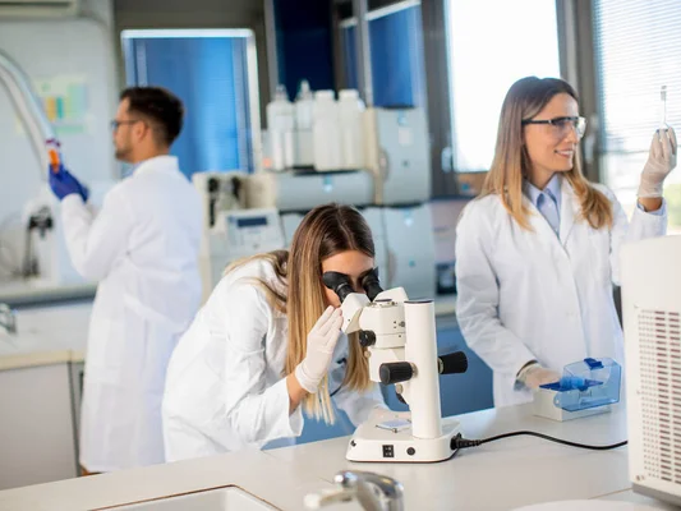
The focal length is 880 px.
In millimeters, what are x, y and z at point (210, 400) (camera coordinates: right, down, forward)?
(-291, 324, 1958)

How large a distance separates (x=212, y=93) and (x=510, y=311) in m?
3.96

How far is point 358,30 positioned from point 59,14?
5.81 ft

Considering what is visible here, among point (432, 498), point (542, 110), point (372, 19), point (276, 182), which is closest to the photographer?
point (432, 498)

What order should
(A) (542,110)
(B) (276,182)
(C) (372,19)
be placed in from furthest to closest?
(C) (372,19)
(B) (276,182)
(A) (542,110)

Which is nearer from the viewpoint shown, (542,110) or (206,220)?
(542,110)

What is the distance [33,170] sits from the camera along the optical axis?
5.27 m

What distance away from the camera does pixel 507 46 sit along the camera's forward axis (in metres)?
4.08

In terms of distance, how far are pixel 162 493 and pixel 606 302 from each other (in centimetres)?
134

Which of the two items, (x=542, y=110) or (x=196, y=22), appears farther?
(x=196, y=22)

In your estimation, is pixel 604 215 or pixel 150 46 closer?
pixel 604 215

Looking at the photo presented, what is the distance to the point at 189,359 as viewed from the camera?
1989 millimetres

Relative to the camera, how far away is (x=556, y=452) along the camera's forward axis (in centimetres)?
155

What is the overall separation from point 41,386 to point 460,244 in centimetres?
141

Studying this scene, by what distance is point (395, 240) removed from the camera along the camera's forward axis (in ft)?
12.2

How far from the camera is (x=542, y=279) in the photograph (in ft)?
7.46

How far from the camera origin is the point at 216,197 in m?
3.67

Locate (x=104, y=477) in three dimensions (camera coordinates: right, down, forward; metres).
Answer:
(-0.42, 0.39, 1.55)

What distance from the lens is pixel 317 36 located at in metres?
5.65

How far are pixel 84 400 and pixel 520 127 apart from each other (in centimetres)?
161

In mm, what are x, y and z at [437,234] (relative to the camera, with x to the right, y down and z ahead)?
(453, -98, 4077)

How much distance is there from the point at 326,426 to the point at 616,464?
106 centimetres

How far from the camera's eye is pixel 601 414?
5.95 ft
